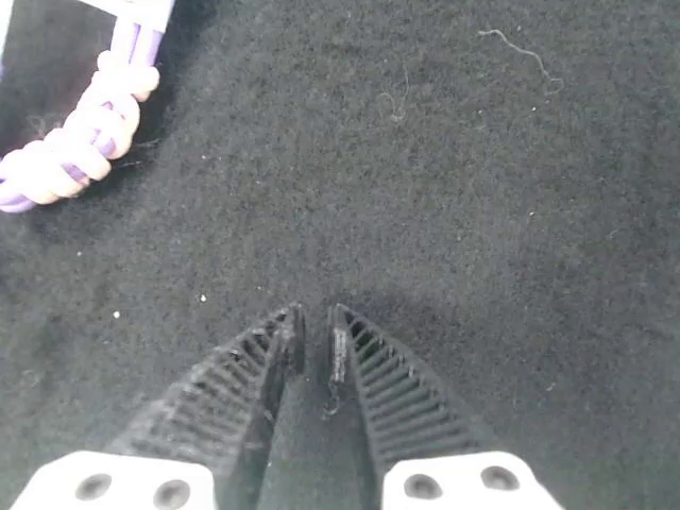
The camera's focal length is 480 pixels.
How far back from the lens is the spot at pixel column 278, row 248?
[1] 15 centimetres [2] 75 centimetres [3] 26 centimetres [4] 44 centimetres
[1]
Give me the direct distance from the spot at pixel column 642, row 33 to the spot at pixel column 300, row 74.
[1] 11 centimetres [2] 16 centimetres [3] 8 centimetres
[1]
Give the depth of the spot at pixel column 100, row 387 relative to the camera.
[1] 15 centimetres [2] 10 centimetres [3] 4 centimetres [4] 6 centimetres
[1]
